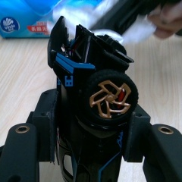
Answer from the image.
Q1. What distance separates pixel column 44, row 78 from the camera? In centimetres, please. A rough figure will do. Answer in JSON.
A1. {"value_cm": 25}

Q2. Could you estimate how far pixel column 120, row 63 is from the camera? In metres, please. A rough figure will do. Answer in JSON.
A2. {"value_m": 0.07}

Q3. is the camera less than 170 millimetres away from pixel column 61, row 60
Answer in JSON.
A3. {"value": true}

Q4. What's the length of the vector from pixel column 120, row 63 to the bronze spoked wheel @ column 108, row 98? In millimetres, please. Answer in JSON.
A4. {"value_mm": 16}

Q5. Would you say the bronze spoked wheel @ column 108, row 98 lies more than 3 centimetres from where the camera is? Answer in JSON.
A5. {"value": true}

